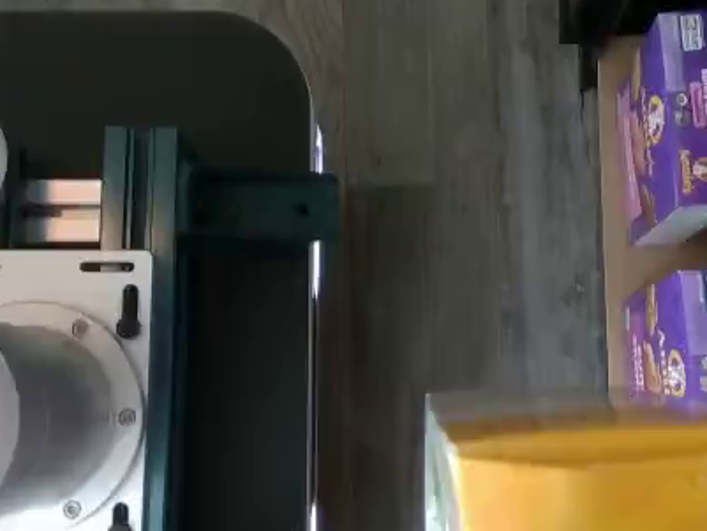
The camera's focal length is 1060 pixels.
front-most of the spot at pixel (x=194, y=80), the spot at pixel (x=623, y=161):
The spot at pixel (x=194, y=80)
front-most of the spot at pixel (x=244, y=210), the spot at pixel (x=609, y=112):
The spot at pixel (x=244, y=210)
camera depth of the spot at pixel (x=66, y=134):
69.8 centimetres
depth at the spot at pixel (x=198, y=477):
66.8 centimetres
